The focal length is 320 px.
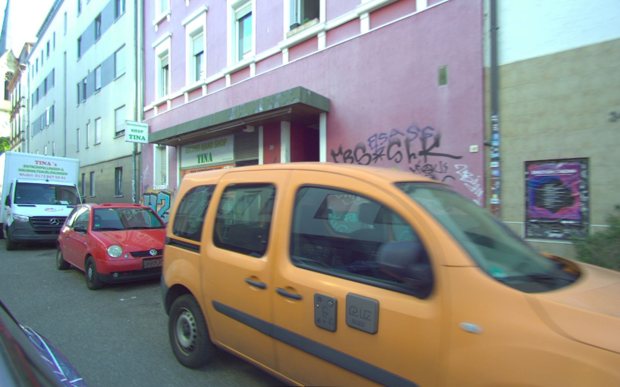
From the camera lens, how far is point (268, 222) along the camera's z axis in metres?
4.14

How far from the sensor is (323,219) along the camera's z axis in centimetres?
391

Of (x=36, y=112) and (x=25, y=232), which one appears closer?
(x=25, y=232)

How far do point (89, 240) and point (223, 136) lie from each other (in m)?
4.93

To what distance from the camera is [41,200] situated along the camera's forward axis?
1038cm

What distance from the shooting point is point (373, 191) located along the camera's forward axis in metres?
1.86

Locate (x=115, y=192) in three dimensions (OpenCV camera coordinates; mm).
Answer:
(-9403, -24, 15977)

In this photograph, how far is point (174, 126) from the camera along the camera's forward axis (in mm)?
11652

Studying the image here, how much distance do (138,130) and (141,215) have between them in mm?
7530

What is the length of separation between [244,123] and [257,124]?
785 millimetres

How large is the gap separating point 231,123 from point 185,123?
2074mm

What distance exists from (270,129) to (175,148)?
5.16 meters

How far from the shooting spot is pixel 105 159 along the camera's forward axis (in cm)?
1705

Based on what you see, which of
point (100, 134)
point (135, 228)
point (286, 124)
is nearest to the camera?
point (135, 228)

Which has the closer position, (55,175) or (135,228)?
(135,228)

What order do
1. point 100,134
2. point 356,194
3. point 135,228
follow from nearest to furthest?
point 356,194
point 135,228
point 100,134

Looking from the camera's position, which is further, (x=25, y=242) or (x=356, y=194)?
(x=25, y=242)

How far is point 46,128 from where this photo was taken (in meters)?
27.1

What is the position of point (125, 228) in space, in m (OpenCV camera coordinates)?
(-3.95, 0.78, 7.08)

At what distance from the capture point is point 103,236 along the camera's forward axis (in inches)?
218

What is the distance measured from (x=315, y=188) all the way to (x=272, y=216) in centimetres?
214

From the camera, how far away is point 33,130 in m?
31.0

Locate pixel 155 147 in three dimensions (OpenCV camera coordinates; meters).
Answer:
(-5.95, -1.75, 12.81)
